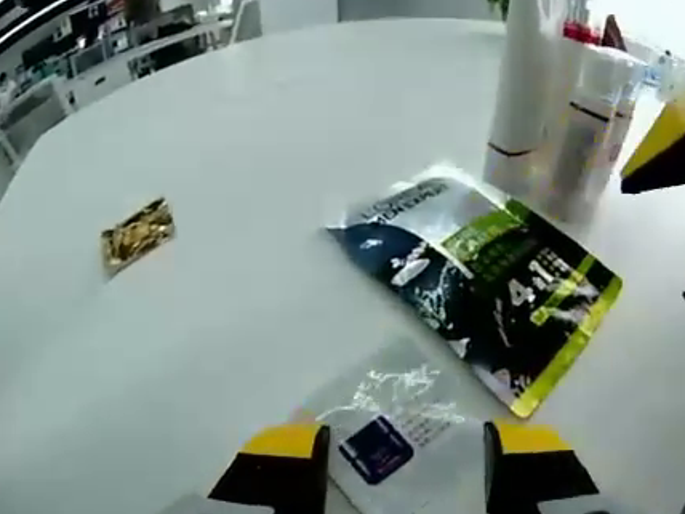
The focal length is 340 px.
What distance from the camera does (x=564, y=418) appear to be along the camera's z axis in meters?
0.11

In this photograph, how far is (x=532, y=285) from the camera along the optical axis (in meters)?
0.16

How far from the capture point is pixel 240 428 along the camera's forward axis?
12.8 centimetres

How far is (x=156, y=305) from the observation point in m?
0.18

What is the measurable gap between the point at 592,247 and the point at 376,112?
9.84 inches

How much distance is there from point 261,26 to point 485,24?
1876mm

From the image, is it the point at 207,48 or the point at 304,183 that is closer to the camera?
the point at 304,183

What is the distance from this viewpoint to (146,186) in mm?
278

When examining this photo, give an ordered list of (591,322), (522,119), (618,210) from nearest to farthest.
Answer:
(591,322) → (522,119) → (618,210)

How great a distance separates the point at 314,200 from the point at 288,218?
0.02m

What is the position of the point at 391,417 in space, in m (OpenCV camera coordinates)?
(0.019, 0.065, 0.127)

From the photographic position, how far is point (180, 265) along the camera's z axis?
0.20 metres

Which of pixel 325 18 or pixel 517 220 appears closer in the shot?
pixel 517 220

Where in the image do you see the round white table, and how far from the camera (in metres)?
(188, 367), 0.150 metres

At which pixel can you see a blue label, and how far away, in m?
(388,439), 0.120 m

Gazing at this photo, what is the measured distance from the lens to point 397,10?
2522 millimetres

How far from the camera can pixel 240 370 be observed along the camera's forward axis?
0.15 m

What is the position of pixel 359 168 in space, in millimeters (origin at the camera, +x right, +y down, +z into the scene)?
(12, -68, 255)

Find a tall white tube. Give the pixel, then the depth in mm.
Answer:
[527, 47], 148 mm

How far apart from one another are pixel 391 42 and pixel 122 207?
655 millimetres

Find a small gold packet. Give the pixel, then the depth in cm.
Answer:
[136,232], 22.8 cm
